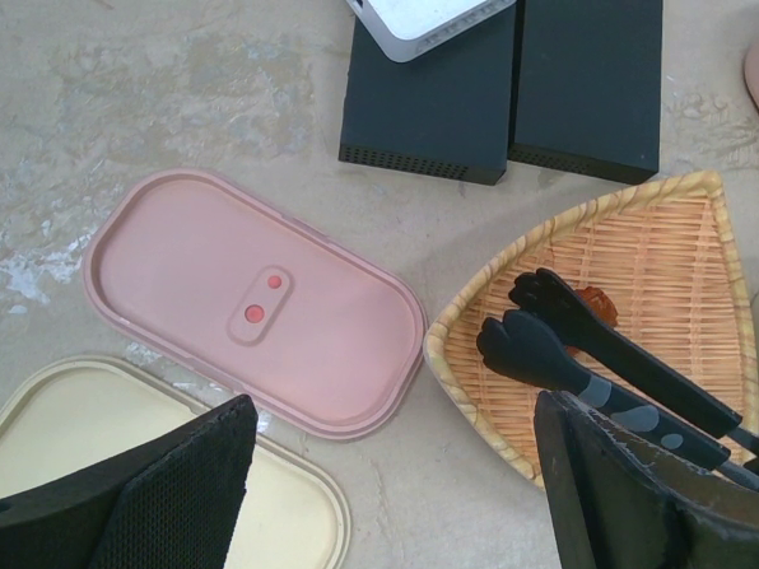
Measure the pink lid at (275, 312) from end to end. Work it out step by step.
True span ≈ 18.8 cm
Edges: (107, 221), (408, 384)
Span in the image = √((408 − 107)² + (384 − 221)²) = 342 px
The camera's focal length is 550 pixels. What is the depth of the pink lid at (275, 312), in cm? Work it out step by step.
Depth = focal length × true span ÷ span in the image = 550 × 18.8 ÷ 342 = 30.2 cm
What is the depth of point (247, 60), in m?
0.33
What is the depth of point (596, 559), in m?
0.10
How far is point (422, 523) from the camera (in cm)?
31.1
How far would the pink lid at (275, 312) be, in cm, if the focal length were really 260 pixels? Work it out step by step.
Depth = focal length × true span ÷ span in the image = 260 × 18.8 ÷ 342 = 14.3 cm
